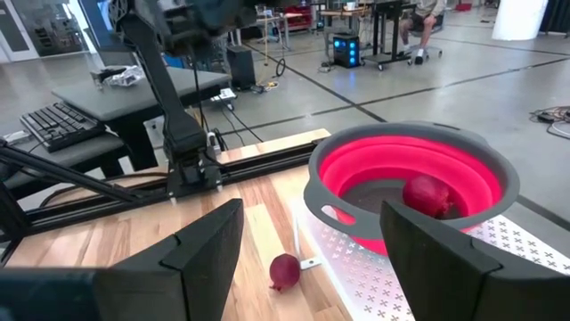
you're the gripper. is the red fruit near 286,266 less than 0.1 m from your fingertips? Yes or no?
no
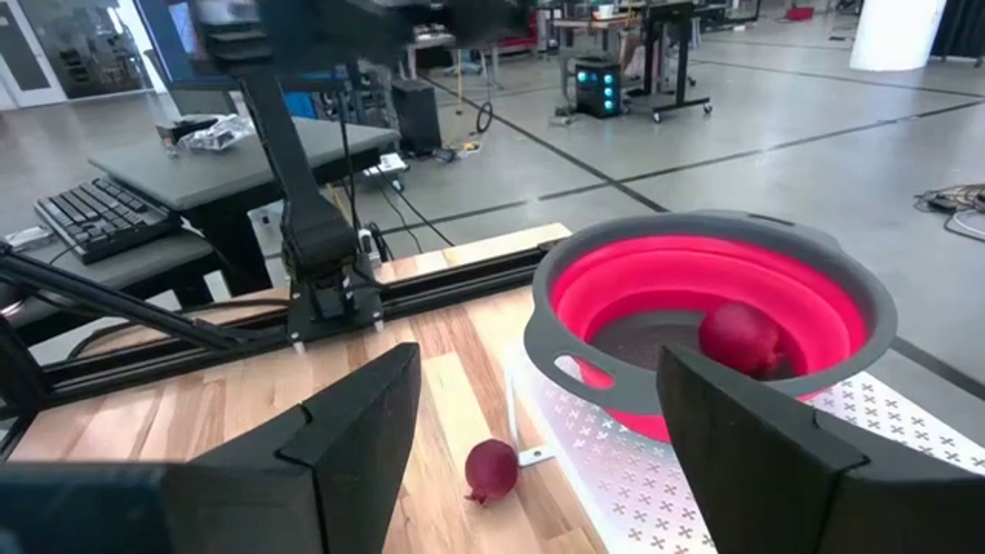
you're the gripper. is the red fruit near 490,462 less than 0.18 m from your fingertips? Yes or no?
no
